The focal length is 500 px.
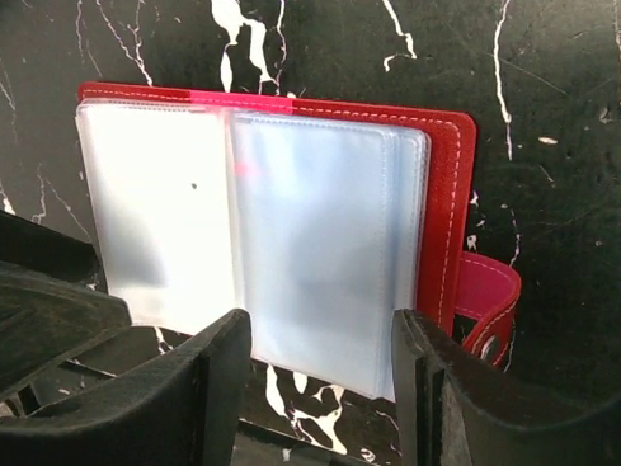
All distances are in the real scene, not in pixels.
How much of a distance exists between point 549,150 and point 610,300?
0.046 m

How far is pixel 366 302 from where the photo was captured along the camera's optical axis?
162 millimetres

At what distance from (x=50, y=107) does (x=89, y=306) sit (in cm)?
10.1

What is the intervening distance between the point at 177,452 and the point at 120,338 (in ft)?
0.658

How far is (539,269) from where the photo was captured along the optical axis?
0.461 feet

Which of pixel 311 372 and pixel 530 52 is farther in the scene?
pixel 311 372

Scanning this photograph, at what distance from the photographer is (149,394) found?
0.081 meters

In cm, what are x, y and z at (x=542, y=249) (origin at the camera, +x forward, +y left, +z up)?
(13.8, -6.7, -0.5)

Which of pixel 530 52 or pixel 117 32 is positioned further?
pixel 117 32

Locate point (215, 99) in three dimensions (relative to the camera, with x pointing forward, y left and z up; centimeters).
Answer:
(17.8, 3.2, 4.6)

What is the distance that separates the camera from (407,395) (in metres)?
0.117

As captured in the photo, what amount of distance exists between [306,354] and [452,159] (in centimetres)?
8.9

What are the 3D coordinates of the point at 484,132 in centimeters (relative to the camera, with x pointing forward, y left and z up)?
(13.7, -4.8, 2.8)

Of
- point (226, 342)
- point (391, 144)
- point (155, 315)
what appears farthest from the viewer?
point (155, 315)

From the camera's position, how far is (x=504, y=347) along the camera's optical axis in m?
0.149

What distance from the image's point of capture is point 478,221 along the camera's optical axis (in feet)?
0.478

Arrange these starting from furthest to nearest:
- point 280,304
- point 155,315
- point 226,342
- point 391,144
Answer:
point 155,315, point 280,304, point 391,144, point 226,342

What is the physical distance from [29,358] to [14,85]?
0.432ft

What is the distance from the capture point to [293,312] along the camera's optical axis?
180 millimetres

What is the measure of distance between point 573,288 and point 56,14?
8.45 inches

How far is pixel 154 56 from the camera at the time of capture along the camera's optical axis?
189 mm

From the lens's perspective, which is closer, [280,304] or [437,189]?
[437,189]

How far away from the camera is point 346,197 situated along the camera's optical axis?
15.3cm
